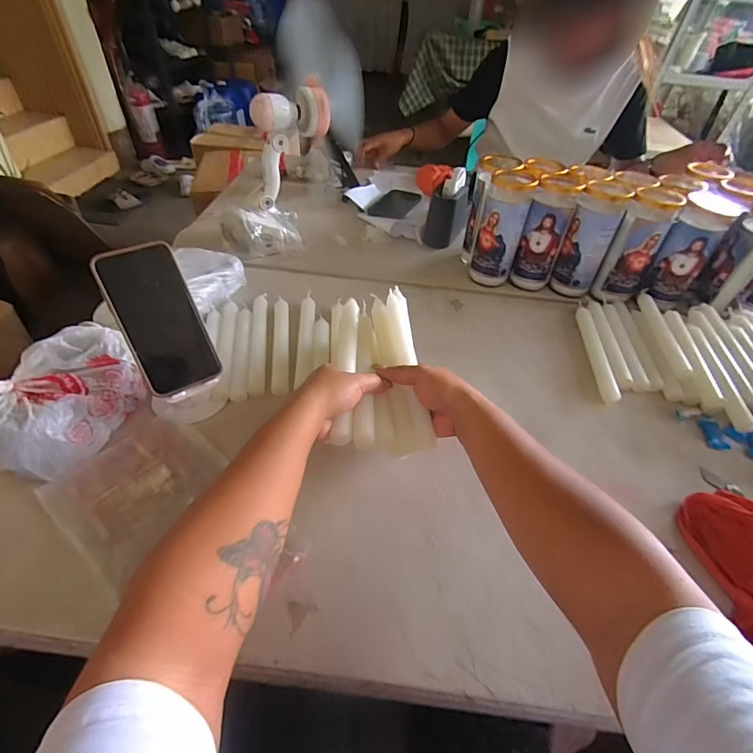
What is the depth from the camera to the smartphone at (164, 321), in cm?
46.0
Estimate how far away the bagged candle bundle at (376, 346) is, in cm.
49.0
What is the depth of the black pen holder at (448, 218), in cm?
85.7
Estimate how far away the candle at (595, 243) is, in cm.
71.0
